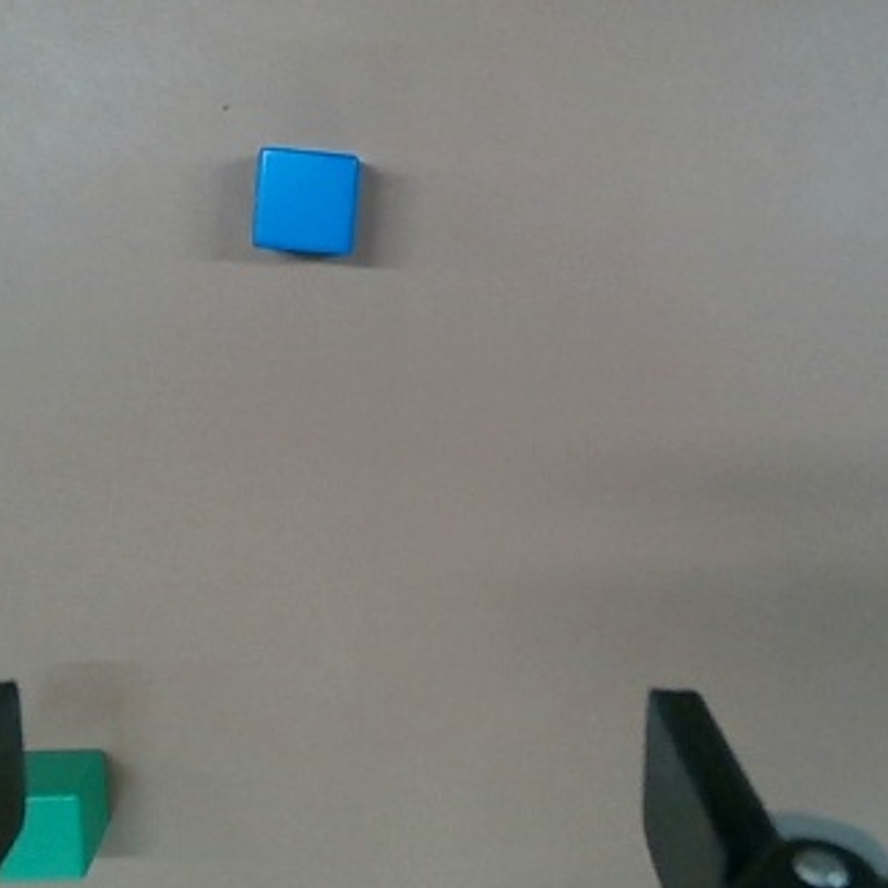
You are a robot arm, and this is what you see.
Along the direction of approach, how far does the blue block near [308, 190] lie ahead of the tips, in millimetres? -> Close to 375 mm.
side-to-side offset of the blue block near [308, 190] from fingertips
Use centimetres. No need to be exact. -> Approximately 4 cm to the left.
